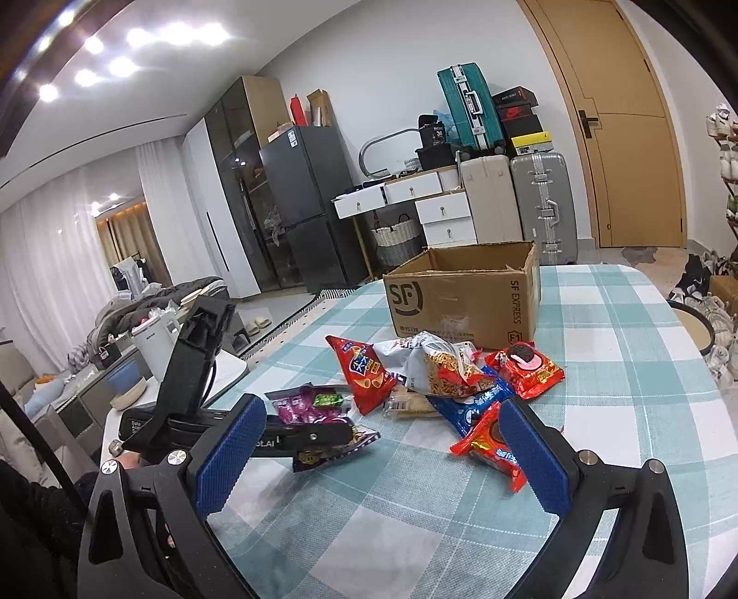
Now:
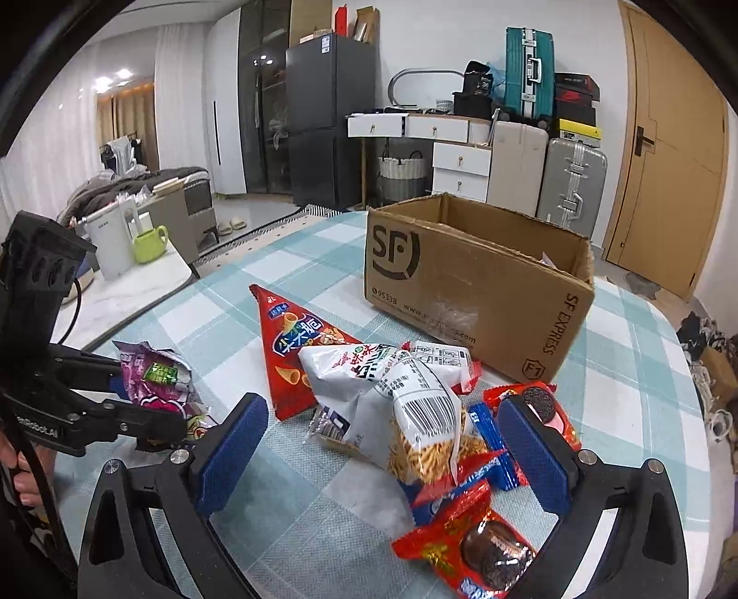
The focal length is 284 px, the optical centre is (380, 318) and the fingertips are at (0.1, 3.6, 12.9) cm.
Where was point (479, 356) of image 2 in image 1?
[480, 344]
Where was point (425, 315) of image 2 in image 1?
[438, 331]
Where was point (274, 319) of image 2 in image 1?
[346, 351]
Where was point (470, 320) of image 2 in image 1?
[465, 322]
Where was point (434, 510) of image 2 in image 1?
[468, 421]
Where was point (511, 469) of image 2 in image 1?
[511, 389]
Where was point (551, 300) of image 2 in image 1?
[504, 289]
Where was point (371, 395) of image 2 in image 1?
[413, 352]
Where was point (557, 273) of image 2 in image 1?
[502, 272]
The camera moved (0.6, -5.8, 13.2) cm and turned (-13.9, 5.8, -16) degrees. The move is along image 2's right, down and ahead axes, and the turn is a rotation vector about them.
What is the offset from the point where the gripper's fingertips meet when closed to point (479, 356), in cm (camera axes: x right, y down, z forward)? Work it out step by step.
Same point in image 1: (480, 344)
Lens distortion: small
With the camera's turn undone = (480, 344) rotated by (13.9, -5.8, 16) degrees = (447, 298)
Parallax in y = 298 − 356 = -58 px
Pixels from centre = 298 − 318 = -20 px
Depth = (focal length × move down − pixels from centre × move ahead) / parallax = (284 × (-5.8) − (-20) × 13.2) / (-58) = (-1647.2 − (-264)) / (-58) = -1383.2 / (-58) = 23.8 cm
Right of the camera ≈ 8.7 cm
Down from the camera ≈ 3.3 cm
Offset = (right, down, depth) − fingertips = (8.7, 3.3, 23.8) − (0.1, 3.6, 12.9) = (8.6, -0.3, 10.9) cm
If I closed now, would that point be between the fingertips? no
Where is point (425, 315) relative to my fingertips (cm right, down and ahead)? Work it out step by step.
Same point in image 1: (438, 331)
Lens distortion: small
With the camera's turn undone = (438, 331) rotated by (13.9, -5.8, 16) degrees = (413, 274)
Parallax in y = 274 − 315 = -41 px
Pixels from centre = 274 − 318 = -44 px
Depth = (focal length × move down − pixels from centre × move ahead) / parallax = (284 × (-5.8) − (-44) × 13.2) / (-41) = (-1647.2 − (-580.8)) / (-41) = -1066.4 / (-41) = 26.0 cm
Right of the camera = (x − centre x) × depth / focal length = (425 − 380) × 26.0 / 284 = 4.1 cm
Down from the camera = (y − centre y) × depth / focal length = (315 − 318) × 26.0 / 284 = -0.3 cm
Offset = (right, down, depth) − fingertips = (4.1, -0.3, 26.0) − (0.1, 3.6, 12.9) = (4.0, -3.9, 13.1) cm
If I closed now, would that point be between the fingertips? no
